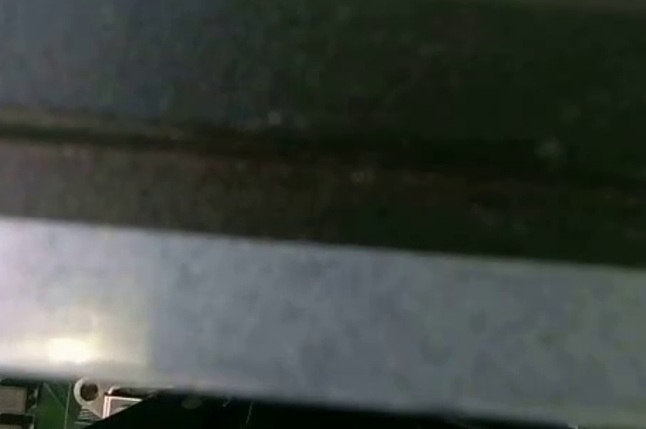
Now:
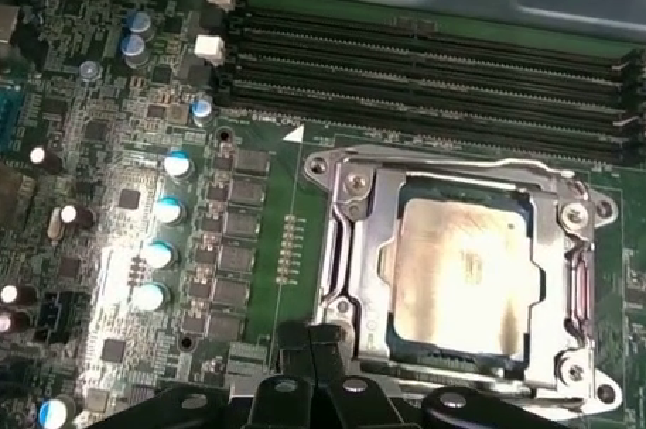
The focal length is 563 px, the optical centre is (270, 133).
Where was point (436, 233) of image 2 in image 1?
out of view
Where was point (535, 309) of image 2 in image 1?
out of view
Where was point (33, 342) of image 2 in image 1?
out of view
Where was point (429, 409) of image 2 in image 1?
on the gripper
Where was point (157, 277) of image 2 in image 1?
out of view
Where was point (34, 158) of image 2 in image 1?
out of view
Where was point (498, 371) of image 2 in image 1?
out of view
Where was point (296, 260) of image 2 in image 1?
out of view
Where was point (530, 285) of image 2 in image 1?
out of view
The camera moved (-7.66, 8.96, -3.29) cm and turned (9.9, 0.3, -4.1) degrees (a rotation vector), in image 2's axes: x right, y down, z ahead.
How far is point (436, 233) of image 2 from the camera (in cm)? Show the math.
In image 1: out of view, so can't triangulate
Depth by eye ≈ 17.1 cm
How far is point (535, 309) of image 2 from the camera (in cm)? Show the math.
In image 1: out of view, so can't triangulate
Depth by eye ≈ 16.5 cm
